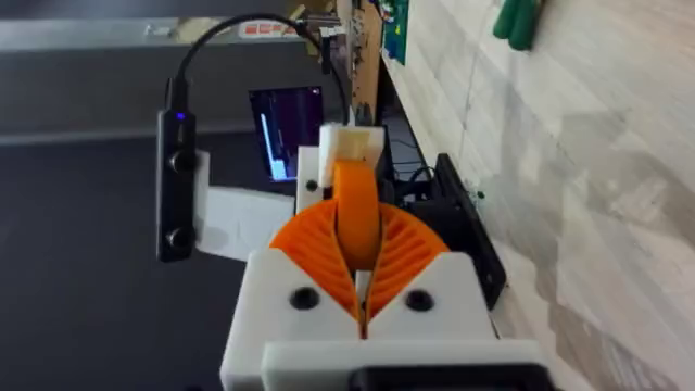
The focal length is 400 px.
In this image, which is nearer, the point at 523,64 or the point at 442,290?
the point at 442,290

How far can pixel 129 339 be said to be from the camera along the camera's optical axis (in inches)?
72.90

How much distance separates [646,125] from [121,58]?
329.9cm

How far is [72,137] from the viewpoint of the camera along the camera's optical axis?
9.950 feet

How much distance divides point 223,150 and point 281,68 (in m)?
0.754

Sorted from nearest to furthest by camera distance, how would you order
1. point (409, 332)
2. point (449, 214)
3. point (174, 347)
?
point (409, 332)
point (449, 214)
point (174, 347)

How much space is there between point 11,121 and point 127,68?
945 millimetres

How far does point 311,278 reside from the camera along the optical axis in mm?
149

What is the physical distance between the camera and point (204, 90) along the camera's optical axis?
2993mm

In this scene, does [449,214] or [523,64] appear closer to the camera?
[523,64]

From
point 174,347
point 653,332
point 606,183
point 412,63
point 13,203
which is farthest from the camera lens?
point 13,203

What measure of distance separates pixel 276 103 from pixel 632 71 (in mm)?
1841

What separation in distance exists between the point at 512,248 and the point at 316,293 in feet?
0.940

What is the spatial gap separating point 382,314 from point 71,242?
266.5cm

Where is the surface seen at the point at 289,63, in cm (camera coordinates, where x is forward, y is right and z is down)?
(298.5, -47.3, -95.1)

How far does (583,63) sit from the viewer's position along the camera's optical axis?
0.260m

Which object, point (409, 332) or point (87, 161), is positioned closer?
point (409, 332)

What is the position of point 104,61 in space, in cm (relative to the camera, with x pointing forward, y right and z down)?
(281.8, -176.1, -91.5)

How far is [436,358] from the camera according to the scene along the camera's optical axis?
10.8cm

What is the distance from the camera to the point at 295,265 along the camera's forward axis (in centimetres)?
15.2

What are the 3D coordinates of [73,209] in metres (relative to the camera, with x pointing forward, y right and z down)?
(2.442, -1.720, 0.119)

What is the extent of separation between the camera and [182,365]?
70.17 inches

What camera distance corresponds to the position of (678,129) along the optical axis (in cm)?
19.8
